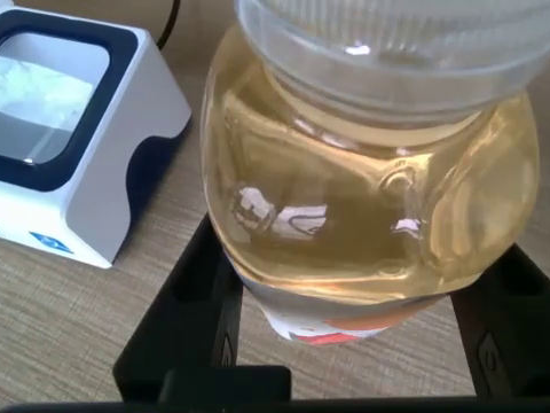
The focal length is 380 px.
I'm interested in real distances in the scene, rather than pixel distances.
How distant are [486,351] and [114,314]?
166mm

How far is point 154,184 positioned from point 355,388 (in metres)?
0.150

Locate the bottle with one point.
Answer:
(370, 230)

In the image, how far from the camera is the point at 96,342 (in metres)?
0.181

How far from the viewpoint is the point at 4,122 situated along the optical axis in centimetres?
17.9

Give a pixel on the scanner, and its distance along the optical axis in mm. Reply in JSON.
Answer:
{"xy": [44, 137], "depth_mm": 174}

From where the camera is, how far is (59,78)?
0.184 metres

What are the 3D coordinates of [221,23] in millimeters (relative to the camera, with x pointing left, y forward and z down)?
(38, 272, -132)

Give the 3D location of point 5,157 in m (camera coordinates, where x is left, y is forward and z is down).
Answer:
(0.118, 0.172, -0.021)

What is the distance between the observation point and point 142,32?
0.188 m

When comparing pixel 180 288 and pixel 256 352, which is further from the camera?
pixel 256 352

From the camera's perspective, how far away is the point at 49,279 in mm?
202

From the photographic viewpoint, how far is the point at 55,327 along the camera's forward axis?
7.39 inches

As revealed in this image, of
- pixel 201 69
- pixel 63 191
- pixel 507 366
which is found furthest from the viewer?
pixel 201 69

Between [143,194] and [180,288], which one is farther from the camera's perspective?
[143,194]

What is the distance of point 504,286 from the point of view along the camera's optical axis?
0.078 m

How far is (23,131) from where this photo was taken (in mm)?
176

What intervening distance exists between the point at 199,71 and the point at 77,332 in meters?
0.171

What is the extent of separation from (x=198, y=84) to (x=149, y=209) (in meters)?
0.091
